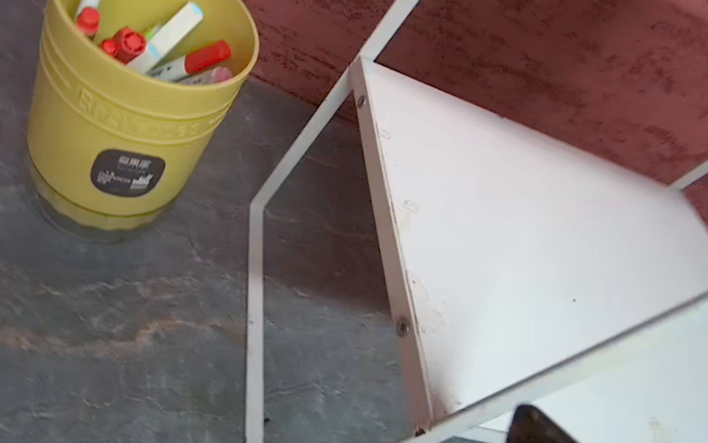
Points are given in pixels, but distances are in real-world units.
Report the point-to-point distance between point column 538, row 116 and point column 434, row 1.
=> 178 millimeters
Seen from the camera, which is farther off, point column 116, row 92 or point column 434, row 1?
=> Point column 434, row 1
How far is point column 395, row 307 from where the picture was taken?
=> 240 millimeters
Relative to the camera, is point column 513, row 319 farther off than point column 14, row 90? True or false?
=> False
